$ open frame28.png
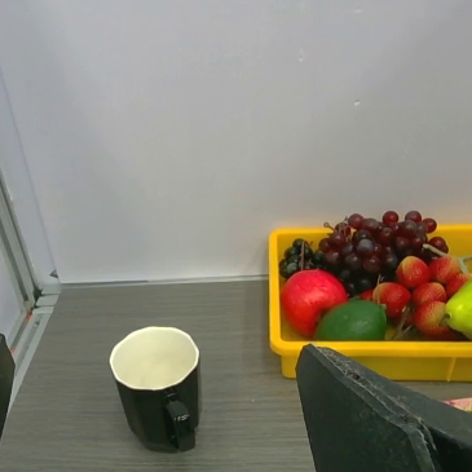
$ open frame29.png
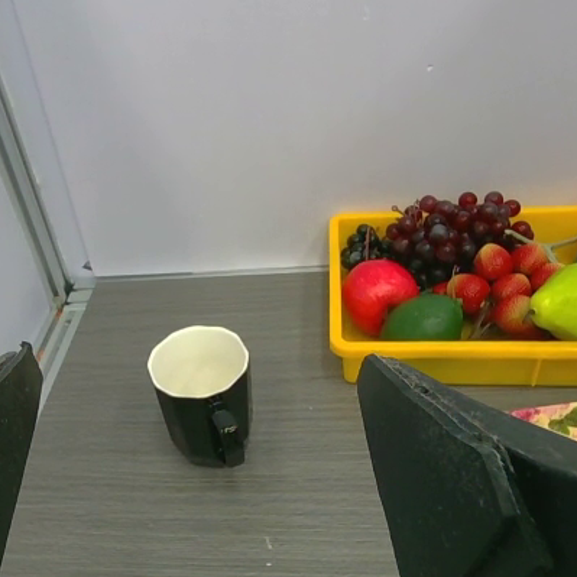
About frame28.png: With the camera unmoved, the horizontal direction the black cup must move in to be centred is right.
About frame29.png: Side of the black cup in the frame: left.
